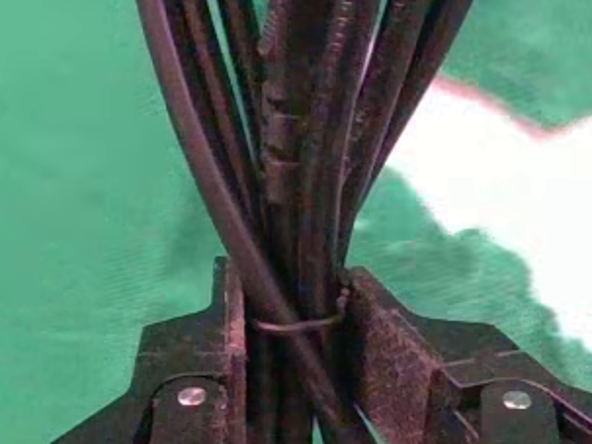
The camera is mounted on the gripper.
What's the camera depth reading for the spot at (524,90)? ~19.9 centimeters
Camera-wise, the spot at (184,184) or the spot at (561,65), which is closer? The spot at (561,65)
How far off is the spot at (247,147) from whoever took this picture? ~13.8 centimeters
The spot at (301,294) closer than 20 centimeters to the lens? Yes
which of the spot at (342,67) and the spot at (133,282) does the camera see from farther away The spot at (133,282)
